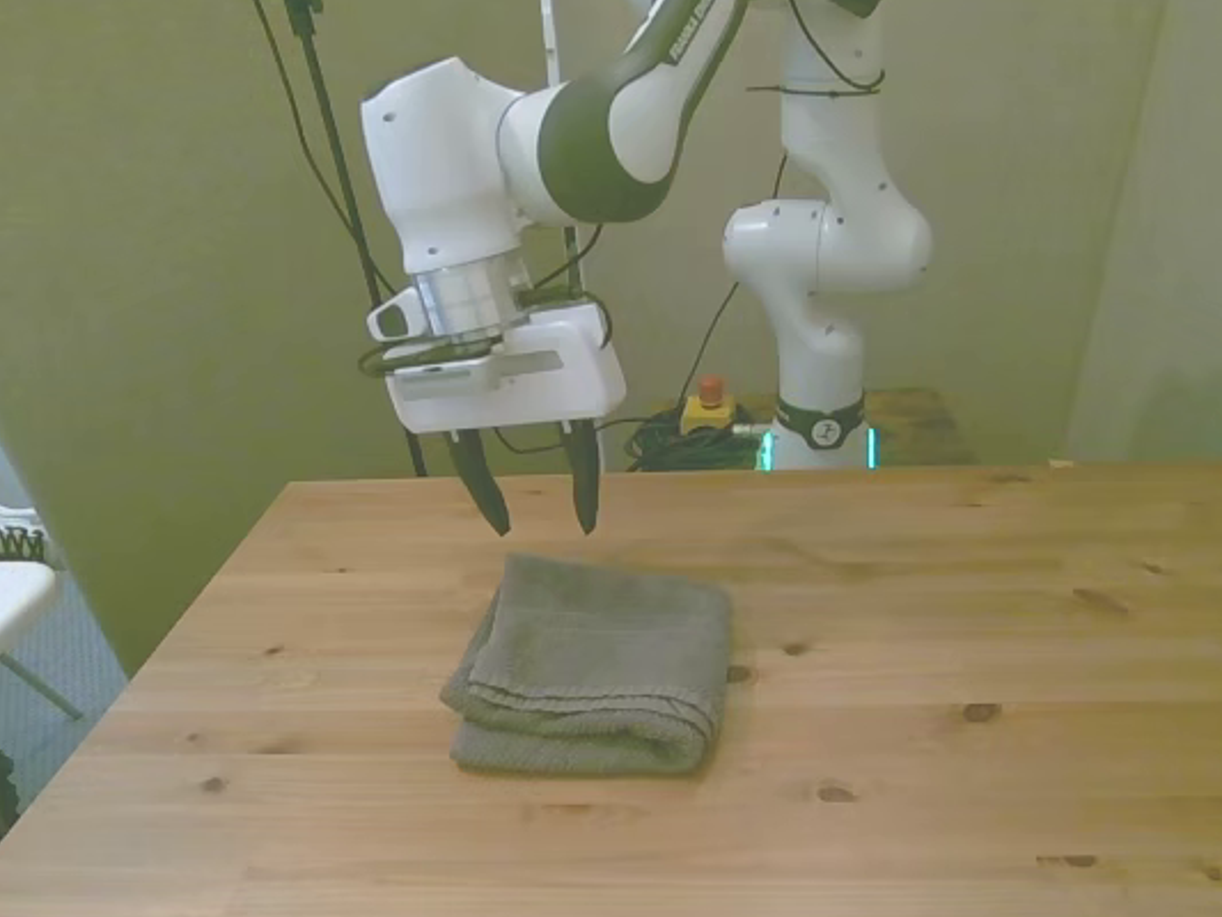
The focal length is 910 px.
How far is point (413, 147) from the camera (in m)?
0.60
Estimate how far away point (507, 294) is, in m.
0.65
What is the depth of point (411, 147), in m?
0.60
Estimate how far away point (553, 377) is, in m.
0.67
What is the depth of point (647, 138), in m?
0.60
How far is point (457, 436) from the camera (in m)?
0.74
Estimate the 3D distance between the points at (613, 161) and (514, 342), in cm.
14.7
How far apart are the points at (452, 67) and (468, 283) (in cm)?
13.8
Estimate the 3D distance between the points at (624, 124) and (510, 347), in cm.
17.5
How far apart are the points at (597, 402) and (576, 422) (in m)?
0.03
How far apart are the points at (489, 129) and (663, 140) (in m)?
0.13
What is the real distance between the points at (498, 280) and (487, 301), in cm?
1.7
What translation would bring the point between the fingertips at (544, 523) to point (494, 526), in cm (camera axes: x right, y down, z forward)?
-4.4, 0.2, 0.8
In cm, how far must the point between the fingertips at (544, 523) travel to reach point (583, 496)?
6.0
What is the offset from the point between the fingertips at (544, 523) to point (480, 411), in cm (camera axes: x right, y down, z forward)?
-4.2, -8.7, -5.4
